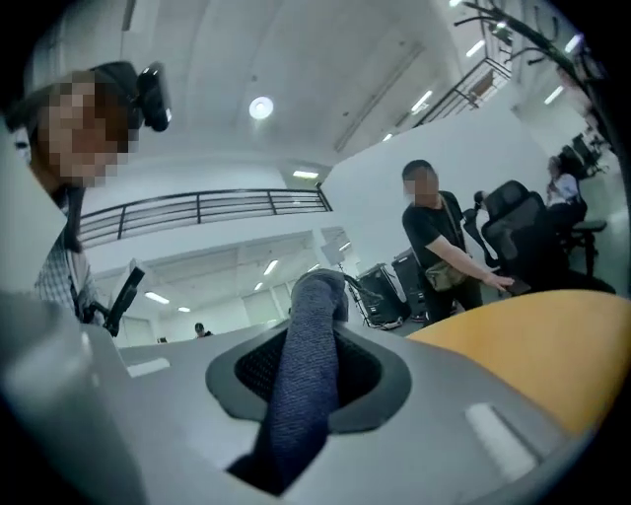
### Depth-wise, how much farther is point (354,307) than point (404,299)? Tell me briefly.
Behind point (404,299), at a greater camera distance, sits point (354,307), by 0.32 meters.

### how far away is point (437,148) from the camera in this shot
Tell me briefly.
Point (437,148) has a depth from the camera of 1.51 meters.

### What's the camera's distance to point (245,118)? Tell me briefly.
Point (245,118) has a depth from the camera of 2.60 meters.

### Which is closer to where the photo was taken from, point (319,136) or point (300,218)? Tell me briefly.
Comparing how far point (319,136) and point (300,218) are from the camera, the nearer is point (300,218).

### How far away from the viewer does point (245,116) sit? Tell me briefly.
Relative to the camera, point (245,116) sits at a depth of 2.56 meters.

